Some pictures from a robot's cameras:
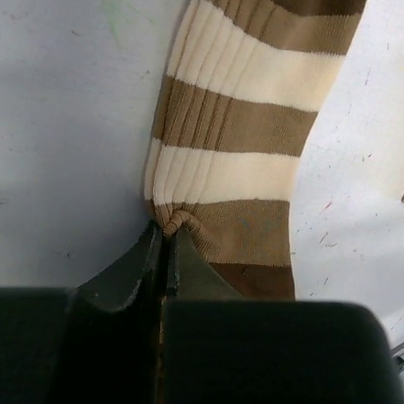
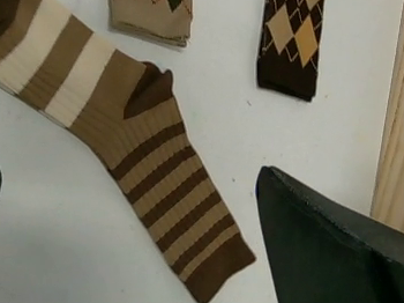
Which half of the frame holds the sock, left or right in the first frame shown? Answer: Right.
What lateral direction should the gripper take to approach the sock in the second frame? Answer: Left.
